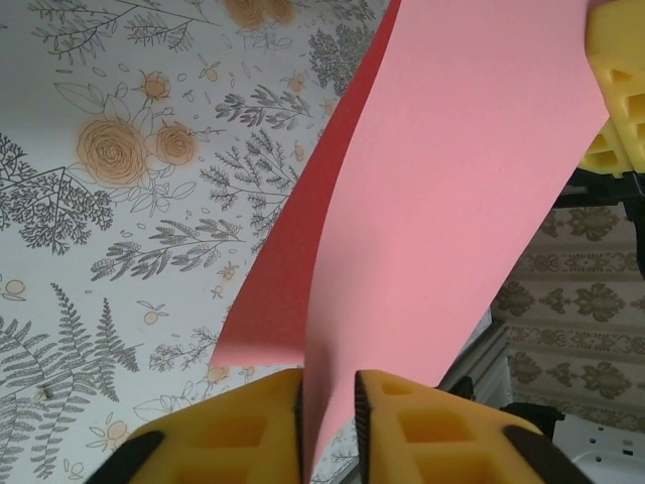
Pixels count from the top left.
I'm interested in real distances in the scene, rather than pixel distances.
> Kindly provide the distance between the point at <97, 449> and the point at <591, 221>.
0.721 meters
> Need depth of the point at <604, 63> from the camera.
0.114 meters
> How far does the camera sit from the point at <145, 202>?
0.249 meters
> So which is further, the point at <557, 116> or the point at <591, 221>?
The point at <591, 221>
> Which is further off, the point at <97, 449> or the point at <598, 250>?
The point at <598, 250>
